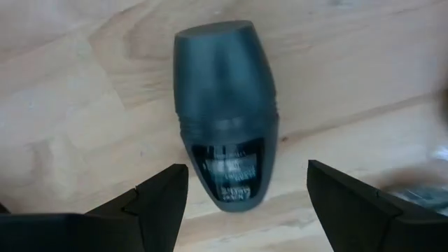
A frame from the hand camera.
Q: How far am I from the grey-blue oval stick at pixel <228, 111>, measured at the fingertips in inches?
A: The gap is 1.1 inches.
